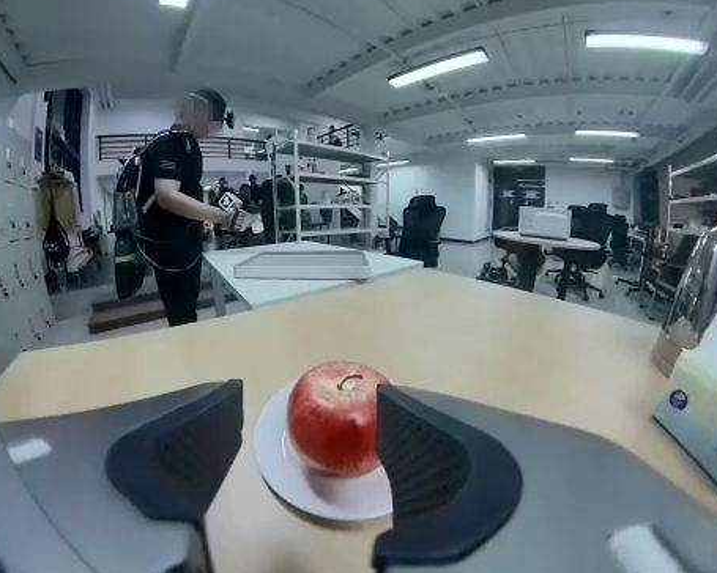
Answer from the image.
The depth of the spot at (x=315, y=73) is 245 cm.
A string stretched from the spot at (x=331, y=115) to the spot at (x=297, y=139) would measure 152 cm.
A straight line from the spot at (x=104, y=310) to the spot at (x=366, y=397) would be 281 cm long.
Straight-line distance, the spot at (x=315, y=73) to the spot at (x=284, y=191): 172 cm.
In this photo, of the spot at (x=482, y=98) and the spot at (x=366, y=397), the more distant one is the spot at (x=482, y=98).
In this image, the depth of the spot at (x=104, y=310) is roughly 154 cm.
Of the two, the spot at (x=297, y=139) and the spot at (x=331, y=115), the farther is the spot at (x=331, y=115).
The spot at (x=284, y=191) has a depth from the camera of 313 cm.
